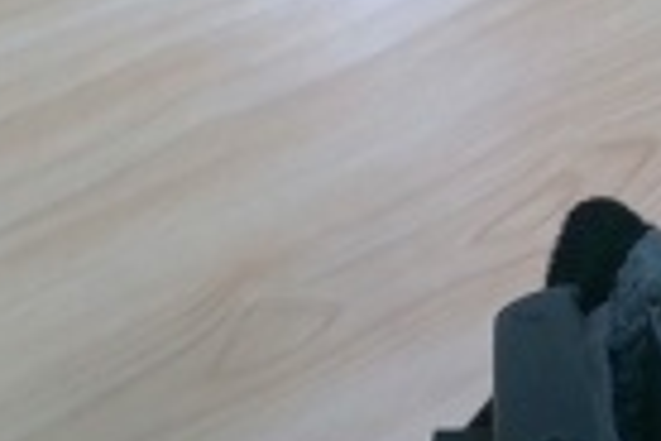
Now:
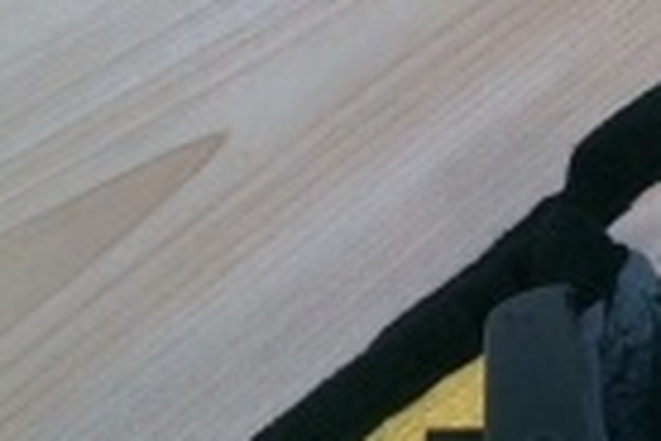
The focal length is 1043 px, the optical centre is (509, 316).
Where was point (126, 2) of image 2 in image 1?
out of view
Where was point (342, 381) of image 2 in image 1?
out of view
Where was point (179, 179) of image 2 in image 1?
out of view
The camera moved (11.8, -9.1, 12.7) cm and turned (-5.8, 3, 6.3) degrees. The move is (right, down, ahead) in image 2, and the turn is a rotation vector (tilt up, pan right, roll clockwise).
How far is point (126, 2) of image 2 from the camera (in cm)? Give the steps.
In image 1: out of view, so can't triangulate
Estimated depth: about 18.9 cm
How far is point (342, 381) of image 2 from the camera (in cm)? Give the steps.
In image 1: out of view, so can't triangulate
Estimated depth: about 16.3 cm
